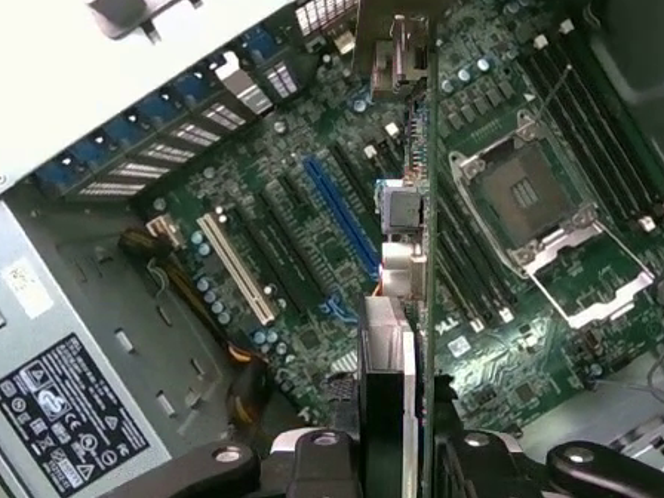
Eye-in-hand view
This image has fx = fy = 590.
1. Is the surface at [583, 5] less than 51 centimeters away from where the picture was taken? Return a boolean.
true
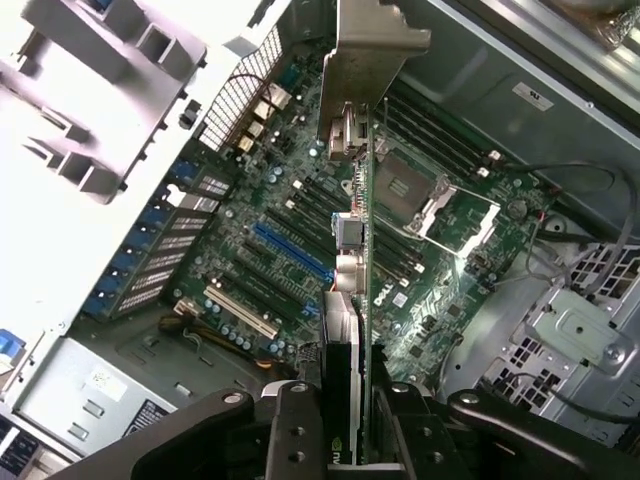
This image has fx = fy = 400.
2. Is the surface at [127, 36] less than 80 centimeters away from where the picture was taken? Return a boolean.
true
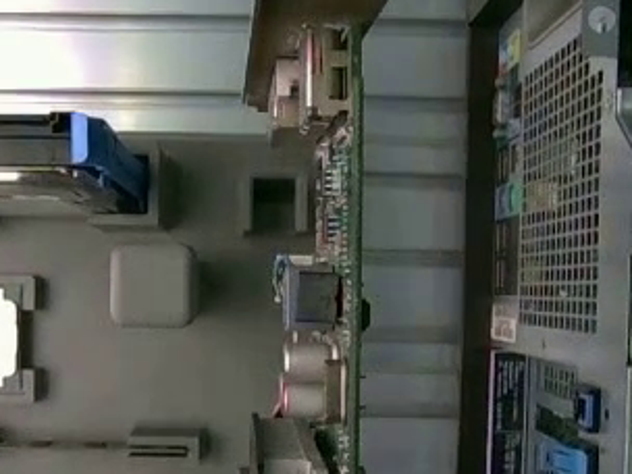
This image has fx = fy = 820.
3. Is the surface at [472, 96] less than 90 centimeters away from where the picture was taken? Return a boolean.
true
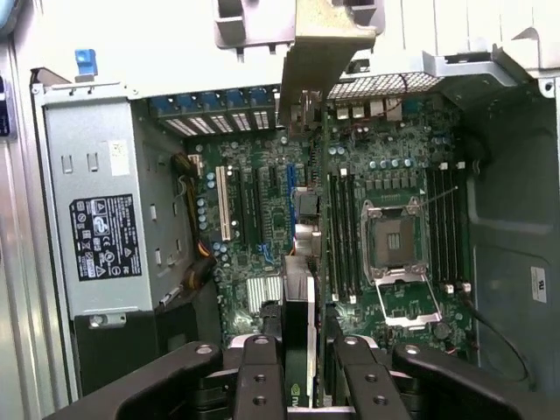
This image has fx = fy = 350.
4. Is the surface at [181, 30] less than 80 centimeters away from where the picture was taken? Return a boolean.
true
